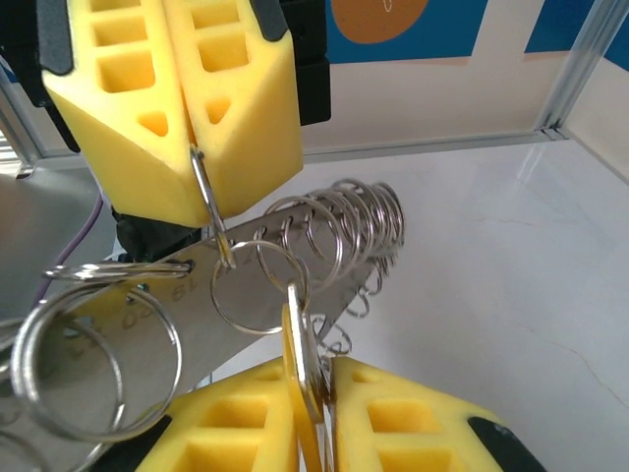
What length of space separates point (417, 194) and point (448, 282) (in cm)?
17.7

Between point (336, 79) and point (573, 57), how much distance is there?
0.47 metres

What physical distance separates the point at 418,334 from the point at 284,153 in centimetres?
40.8

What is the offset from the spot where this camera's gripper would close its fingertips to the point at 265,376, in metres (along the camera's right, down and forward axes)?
(-0.011, -0.005, -0.014)

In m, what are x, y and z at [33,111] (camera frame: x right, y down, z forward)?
(-0.450, -0.201, 0.618)

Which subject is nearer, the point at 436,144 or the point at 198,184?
the point at 198,184

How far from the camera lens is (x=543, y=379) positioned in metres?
0.42

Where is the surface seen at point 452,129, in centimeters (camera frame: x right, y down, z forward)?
(29.7, -22.6, 81.7)

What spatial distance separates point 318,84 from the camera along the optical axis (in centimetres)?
14.1

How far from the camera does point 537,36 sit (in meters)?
0.70

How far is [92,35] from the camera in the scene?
0.256 feet

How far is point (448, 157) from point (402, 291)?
1.064 ft

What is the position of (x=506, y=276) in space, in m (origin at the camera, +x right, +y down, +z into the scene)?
(0.259, 0.054, 0.513)

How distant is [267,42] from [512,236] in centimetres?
57.3

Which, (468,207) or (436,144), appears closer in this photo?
(468,207)

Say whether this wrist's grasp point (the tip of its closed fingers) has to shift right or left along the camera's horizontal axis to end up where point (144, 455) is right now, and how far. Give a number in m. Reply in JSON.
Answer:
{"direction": "left", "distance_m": 0.025}

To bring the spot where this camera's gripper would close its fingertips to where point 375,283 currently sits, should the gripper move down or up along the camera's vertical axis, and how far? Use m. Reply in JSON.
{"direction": "down", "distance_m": 0.028}

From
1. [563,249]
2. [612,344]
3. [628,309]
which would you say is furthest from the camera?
[563,249]

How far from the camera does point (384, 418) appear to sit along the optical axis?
2.83 inches

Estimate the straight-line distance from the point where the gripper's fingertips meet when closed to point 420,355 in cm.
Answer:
37.4

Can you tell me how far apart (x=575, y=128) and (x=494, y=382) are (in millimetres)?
647

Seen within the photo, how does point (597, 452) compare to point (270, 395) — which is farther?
point (597, 452)

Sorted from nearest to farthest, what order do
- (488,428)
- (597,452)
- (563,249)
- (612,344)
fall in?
(488,428) < (597,452) < (612,344) < (563,249)

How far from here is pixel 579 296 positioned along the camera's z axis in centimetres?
49.3

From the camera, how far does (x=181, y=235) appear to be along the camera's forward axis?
0.40 metres

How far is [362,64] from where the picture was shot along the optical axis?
2.199 feet

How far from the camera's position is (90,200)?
1.940 ft
